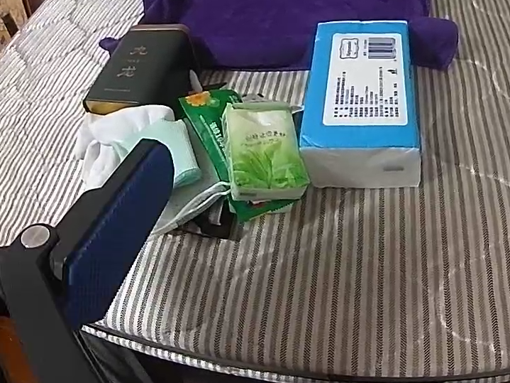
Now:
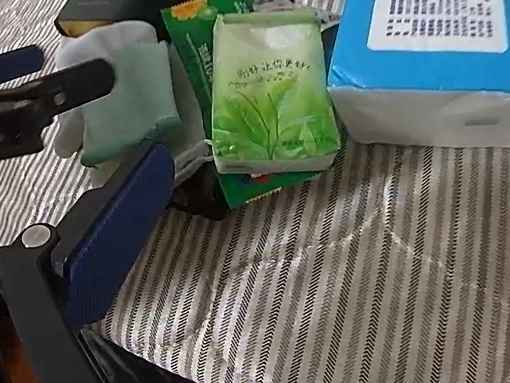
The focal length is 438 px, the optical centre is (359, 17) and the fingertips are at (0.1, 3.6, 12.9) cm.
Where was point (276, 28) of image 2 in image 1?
[264, 112]
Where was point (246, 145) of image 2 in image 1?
[254, 180]
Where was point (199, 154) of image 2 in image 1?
[216, 191]
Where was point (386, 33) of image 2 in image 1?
[334, 115]
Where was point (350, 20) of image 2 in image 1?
[310, 108]
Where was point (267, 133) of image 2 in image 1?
[266, 173]
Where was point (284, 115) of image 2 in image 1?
[275, 163]
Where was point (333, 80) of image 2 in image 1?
[303, 143]
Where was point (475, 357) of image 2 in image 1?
[404, 316]
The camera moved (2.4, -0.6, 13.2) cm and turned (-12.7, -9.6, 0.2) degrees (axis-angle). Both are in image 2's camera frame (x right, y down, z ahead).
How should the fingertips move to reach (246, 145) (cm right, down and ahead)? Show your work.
In image 1: (254, 180)
Lens distortion: large, but it mostly cancels out here
Without the rotation = (254, 180) rotated by (12.7, 9.6, -0.2) degrees = (333, 74)
Shift in x = 333 - 246 = 87 px
Pixels from centre = 333 - 359 = -26 px
Depth = (focal length × move right - pixels from centre × move ahead) / shift = (438 × 2.4 - (-26) × 13.2) / 87 = (1051.2 - (-343.2)) / 87 = 1394.4 / 87 = 16.0 cm
Right of the camera ≈ -4.4 cm
Down from the camera ≈ 4.9 cm
Offset = (right, down, depth) - fingertips = (-4.4, 4.9, 16.0) - (0.1, 3.6, 12.9) = (-4.5, 1.3, 3.1) cm
Between the fingers? no
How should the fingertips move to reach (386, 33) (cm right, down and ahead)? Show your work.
In image 1: (334, 115)
Lens distortion: too large to triangulate
Depth ≈ 20.4 cm
Right of the camera = (x - centre x) × depth / focal length = (386 - 359) × 20.4 / 438 = 1.3 cm
Down from the camera = (y - centre y) × depth / focal length = (33 - 17) × 20.4 / 438 = 0.7 cm
Offset = (right, down, depth) - fingertips = (1.3, 0.7, 20.4) - (0.1, 3.6, 12.9) = (1.2, -2.9, 7.5) cm
Between the fingers? no
